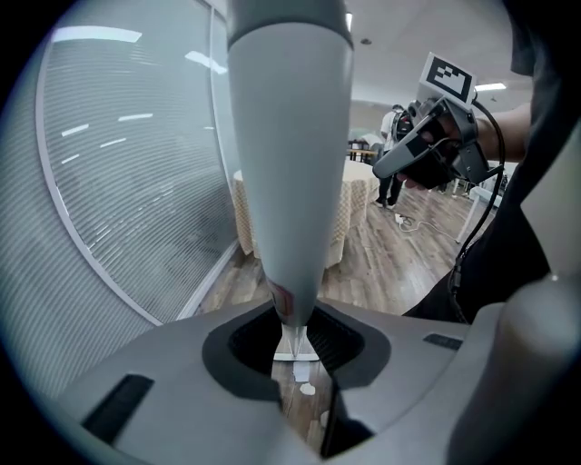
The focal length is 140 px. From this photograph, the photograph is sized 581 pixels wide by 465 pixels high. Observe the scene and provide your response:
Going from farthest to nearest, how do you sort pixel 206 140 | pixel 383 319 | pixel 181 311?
pixel 206 140 > pixel 181 311 > pixel 383 319

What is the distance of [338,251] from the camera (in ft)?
2.406

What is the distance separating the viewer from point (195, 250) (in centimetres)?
85.9

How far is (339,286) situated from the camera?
94.3cm

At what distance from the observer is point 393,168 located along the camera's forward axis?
0.144m

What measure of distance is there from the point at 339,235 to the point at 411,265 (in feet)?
3.129

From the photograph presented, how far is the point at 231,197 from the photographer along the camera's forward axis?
125.6 cm

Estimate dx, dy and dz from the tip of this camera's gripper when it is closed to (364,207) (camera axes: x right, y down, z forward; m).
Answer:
(0.358, -0.169, 0.545)

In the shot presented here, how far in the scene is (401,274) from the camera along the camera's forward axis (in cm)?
94.5

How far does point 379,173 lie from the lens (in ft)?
0.533

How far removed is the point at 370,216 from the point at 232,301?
1898 millimetres

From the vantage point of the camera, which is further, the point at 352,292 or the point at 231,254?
the point at 231,254

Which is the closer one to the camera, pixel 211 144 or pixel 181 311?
pixel 181 311

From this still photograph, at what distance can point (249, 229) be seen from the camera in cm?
90.5

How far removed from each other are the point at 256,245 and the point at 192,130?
898mm

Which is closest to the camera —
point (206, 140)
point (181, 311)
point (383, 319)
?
point (383, 319)

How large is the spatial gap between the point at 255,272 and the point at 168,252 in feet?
2.178

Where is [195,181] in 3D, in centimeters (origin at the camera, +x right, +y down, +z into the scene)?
(-67.8, -34.0, 80.8)

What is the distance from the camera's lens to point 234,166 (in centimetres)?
121.2

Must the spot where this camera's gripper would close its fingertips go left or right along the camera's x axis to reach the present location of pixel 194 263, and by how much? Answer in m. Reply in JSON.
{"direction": "left", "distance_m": 0.717}

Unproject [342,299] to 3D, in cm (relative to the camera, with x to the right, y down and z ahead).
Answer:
(33.9, 47.6, 85.5)

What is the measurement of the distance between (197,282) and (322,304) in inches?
44.41

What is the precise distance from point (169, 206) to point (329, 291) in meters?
1.168

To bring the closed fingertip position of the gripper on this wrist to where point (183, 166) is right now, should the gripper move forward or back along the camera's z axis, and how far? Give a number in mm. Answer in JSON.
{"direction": "forward", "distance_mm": 579}

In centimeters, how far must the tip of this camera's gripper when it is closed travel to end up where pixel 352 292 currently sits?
96.3

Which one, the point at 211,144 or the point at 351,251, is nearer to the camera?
the point at 211,144

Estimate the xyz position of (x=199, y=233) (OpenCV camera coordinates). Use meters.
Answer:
(-0.685, 0.028, 0.889)
